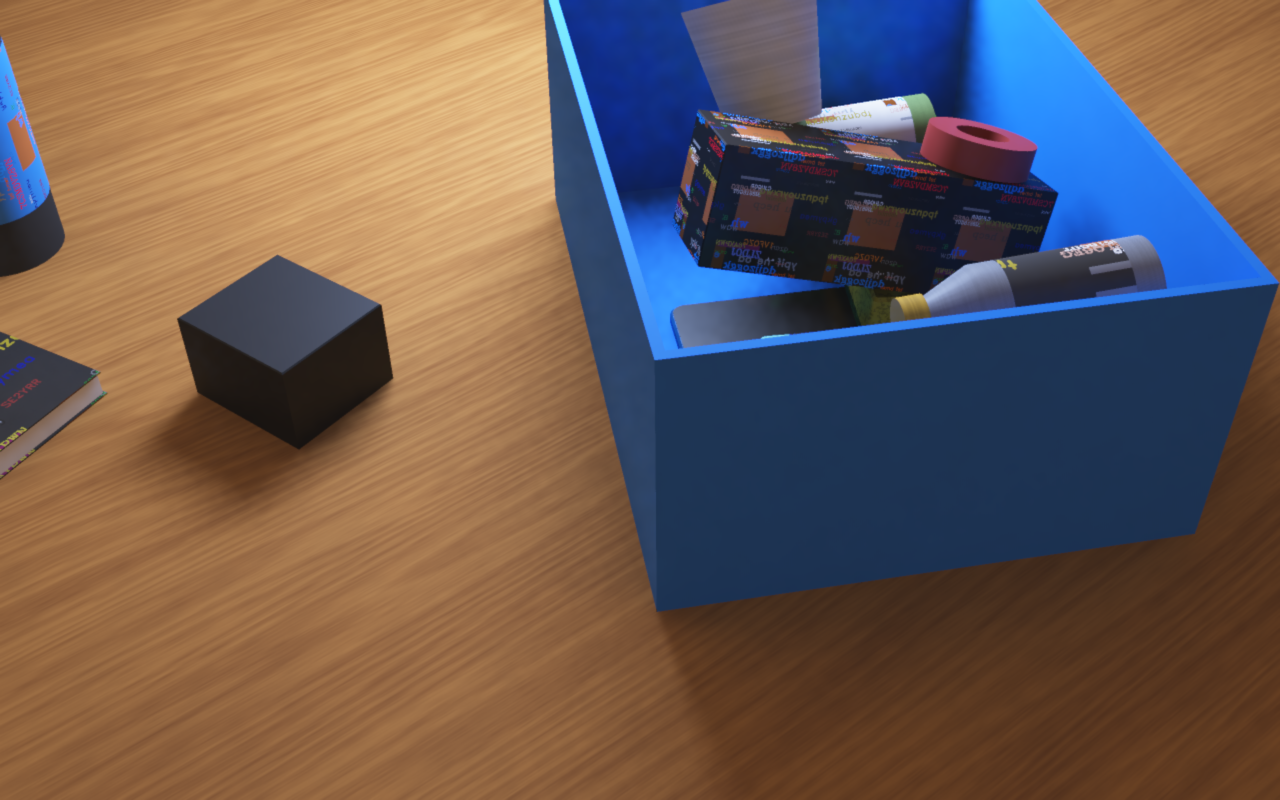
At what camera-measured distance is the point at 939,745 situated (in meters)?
0.70

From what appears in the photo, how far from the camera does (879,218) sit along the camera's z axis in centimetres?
83.3

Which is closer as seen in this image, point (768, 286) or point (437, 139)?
point (768, 286)

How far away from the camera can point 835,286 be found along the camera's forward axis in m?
0.97

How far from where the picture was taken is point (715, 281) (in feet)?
3.21

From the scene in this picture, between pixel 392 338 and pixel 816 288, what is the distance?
0.919ft

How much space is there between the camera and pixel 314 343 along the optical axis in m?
0.84

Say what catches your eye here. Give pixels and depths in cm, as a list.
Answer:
- cup (760, 57): 85.5 cm

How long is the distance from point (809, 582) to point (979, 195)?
0.25m

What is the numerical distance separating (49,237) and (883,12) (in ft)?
1.95

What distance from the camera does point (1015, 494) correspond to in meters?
0.76

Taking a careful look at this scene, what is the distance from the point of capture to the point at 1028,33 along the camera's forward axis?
92.2 centimetres

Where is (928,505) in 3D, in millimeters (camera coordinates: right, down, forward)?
(148, 54, 750)

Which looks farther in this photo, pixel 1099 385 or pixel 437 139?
pixel 437 139

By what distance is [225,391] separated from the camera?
879mm

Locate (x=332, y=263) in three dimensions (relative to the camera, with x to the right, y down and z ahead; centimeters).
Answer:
(-21.1, -9.4, 100.7)

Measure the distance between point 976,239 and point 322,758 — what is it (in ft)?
1.52

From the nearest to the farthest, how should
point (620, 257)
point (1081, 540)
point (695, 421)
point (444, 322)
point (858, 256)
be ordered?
point (695, 421) → point (620, 257) → point (1081, 540) → point (858, 256) → point (444, 322)
